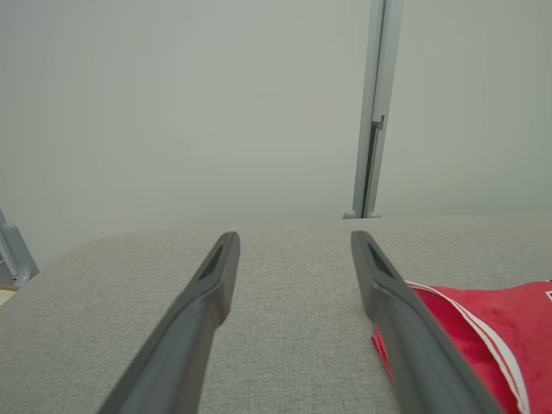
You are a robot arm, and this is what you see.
1. What is the true 3D distance from the spot at <327, 197> to the jersey at pixel <537, 339>? Tell me briefly.
Best guess: 62.3cm.
2. I'd like to know the distance between the spot at <337, 164> and the spot at <114, 296>. Answer in a sentence.
It's about 59.3cm.
3. Please tell me the depth of the jersey at pixel <537, 339> as seen from the camera. Tell me briefly.
Maybe 18.7cm.
4. Which of the spot at <114, 296> and the spot at <138, 190> is at the front, depth-wise? Answer in a sentence.
That would be the spot at <114, 296>.
5. Is the spot at <294, 367> more remote from the camera than the spot at <531, 19>?
no
6. What's the distance to the spot at <117, 103> from the camera position? Answer in a sentence.
Its depth is about 70.0cm.
7. Give an estimate of the distance between the spot at <294, 367> and the spot at <531, 19>. Tell me briefly.
Somewhere around 87.5cm.
